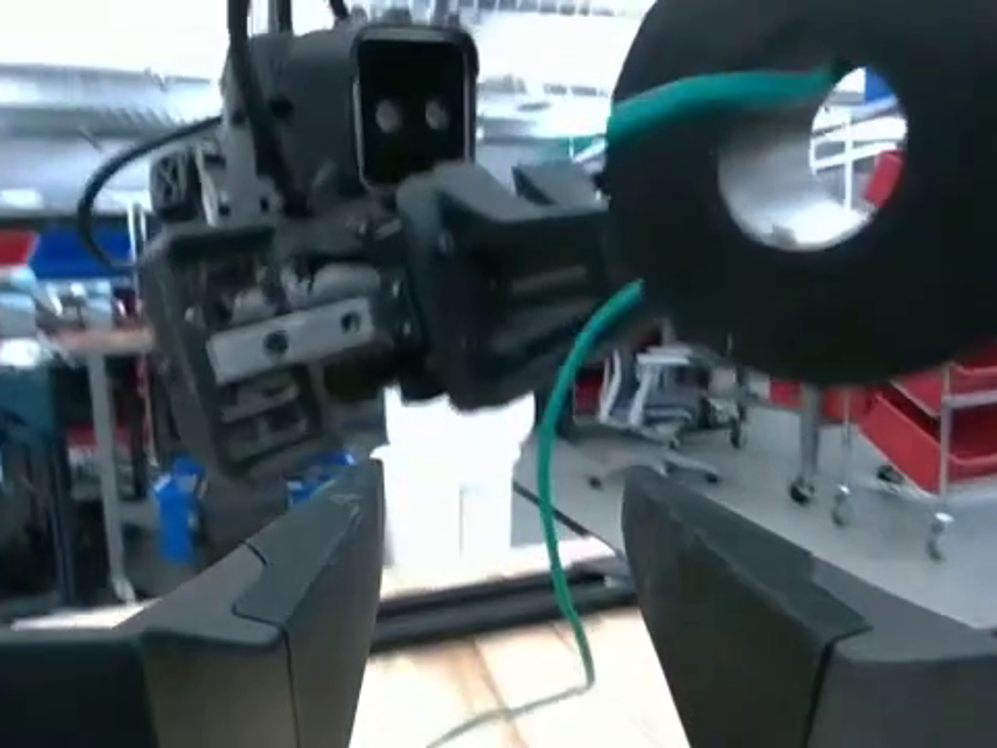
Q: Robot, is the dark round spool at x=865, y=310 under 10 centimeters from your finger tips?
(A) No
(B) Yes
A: B
